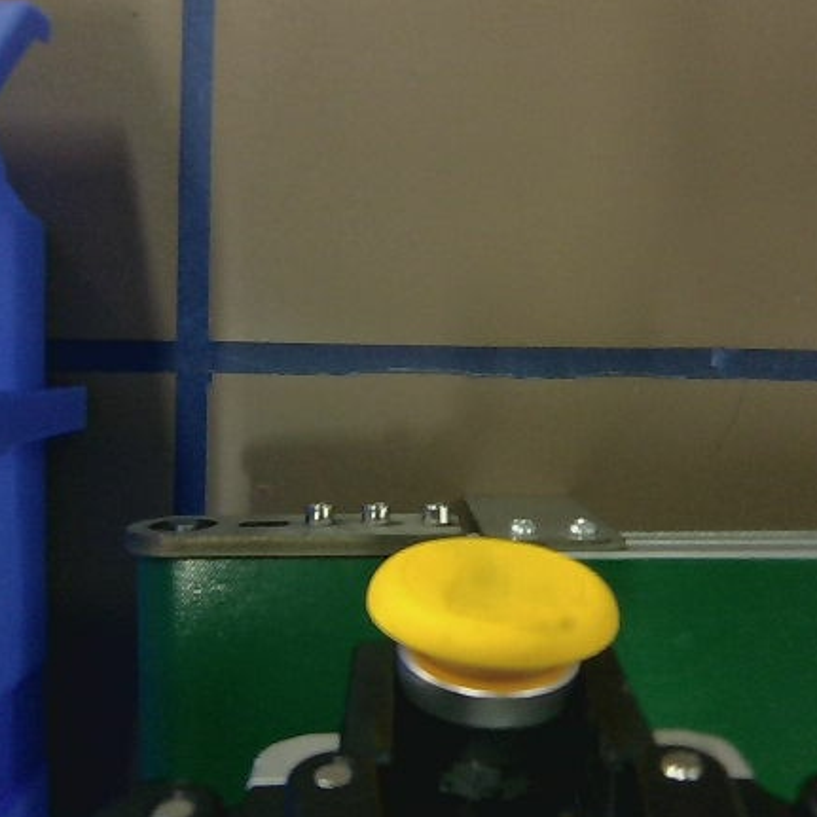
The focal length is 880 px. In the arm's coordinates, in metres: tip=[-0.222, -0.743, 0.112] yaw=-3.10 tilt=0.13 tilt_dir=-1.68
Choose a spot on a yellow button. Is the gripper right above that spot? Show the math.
Yellow button: pixel (505, 611)
Where the gripper would land: (478, 697)
Gap right in the picture: about 0.003 m
Gap up in the picture: about 0.020 m
Picture right, in the arm's axes = (cos(yaw), sin(yaw)) = (cos(-3.10), sin(-3.10)) = (-0.999, -0.042)
Picture up, in the arm's axes = (-sin(yaw), cos(yaw)) = (0.042, -0.999)
Move = gap right * picture right + gap up * picture up = 0.003 * (-0.999, -0.042) + 0.020 * (0.042, -0.999) = (-0.002, -0.020) m
Goal = tip + move = (-0.222, -0.743) + (-0.002, -0.020) = (-0.224, -0.763) m
Length of the move = sqrt((-0.002)^2 + (-0.020)^2) = 0.02010 m
Lined up (within 0.02 m)? 0.02010 >= 0.02, so no
